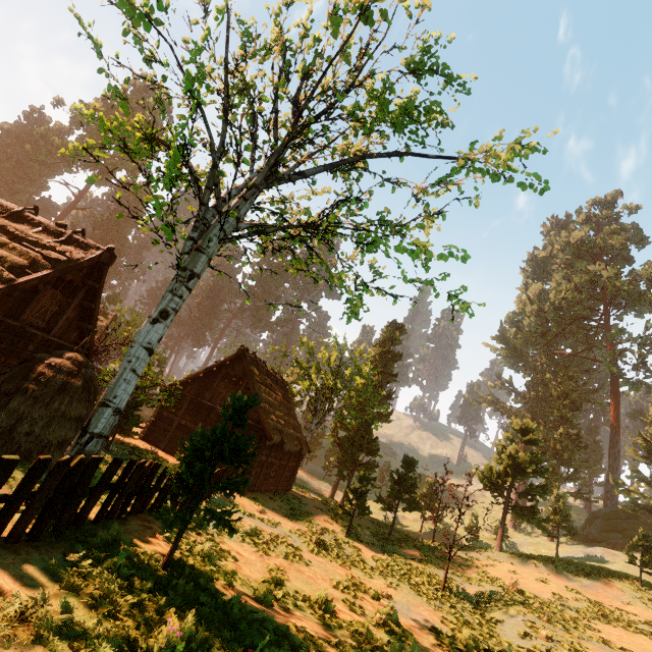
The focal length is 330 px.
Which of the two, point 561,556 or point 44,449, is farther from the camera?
point 561,556

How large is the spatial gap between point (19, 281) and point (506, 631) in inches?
810

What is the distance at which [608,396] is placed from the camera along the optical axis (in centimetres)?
6912

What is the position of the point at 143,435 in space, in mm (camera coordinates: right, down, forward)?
(-11876, 7112, 21172)

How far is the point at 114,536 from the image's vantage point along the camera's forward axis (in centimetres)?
651

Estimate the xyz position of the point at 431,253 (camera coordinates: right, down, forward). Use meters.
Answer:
(2.60, -1.80, 8.05)

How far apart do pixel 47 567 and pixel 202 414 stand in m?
17.0

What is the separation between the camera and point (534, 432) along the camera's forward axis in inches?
1124

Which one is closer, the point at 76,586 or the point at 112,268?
the point at 76,586

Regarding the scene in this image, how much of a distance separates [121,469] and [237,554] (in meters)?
7.16

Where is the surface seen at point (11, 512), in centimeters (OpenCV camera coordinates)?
(-462, 275, 480)

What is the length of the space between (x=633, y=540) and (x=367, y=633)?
26.7 m

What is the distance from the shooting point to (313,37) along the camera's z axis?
11.0 meters

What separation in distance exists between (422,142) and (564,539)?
198 feet

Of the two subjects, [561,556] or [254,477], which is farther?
[561,556]

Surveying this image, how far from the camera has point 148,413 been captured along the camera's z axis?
43062 millimetres

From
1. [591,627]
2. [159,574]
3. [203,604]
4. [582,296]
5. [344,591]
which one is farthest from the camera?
[582,296]

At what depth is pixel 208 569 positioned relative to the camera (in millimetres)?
6961

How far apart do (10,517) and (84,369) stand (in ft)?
21.5

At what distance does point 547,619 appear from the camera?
41.9 ft

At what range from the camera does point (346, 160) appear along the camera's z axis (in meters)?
9.75

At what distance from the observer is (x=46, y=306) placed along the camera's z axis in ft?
42.0

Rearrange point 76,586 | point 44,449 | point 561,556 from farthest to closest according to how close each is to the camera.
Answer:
point 561,556 > point 44,449 > point 76,586
